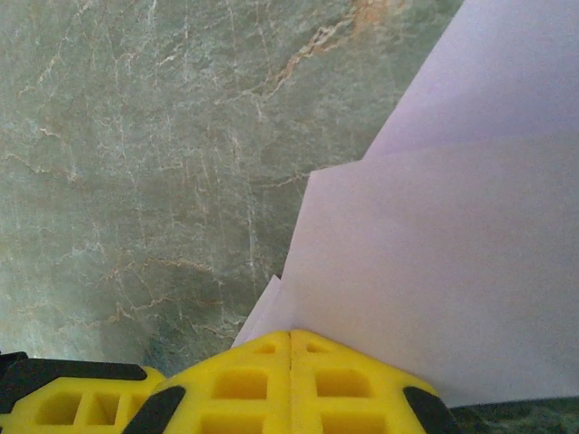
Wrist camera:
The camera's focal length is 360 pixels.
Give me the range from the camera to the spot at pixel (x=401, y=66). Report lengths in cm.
6.9
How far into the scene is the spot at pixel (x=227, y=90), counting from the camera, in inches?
3.9
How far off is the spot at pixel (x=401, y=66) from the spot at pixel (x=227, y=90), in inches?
1.9
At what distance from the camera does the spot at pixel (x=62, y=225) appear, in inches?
7.1
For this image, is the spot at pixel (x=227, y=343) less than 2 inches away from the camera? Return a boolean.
False
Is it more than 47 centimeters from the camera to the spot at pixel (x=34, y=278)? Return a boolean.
False
